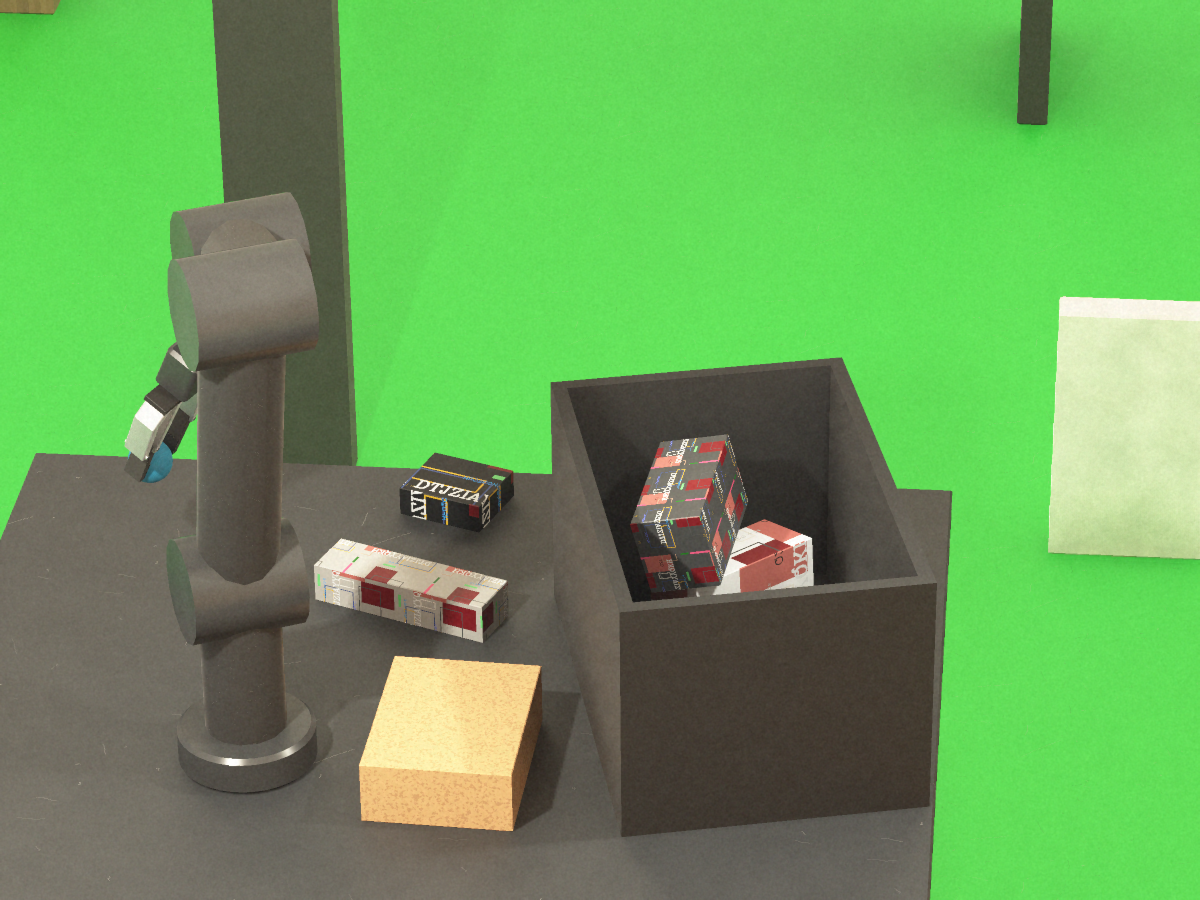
| the box located at [689, 513]–the point at [849, 642] distance | 0.21 m. |
| distance between the point at [662, 642] and the point at [41, 510] | 0.80 m. |
| the box located at [689, 513] z-depth | 3.72 m. |
